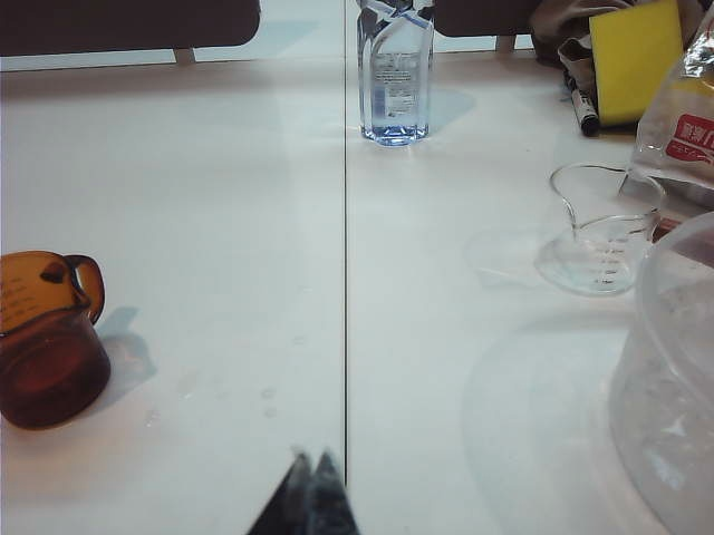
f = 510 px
Is the amber cup near (45, 340) leftwards compared to the claw? Return a boolean. true
side-to-side offset of the snack bag near (681, 127) from fingertips
Use centimeters. Round it. 21 centimetres right
How far away does the snack bag near (681, 127) sit from the point where this was shot in centimeters? Round it. 34 centimetres
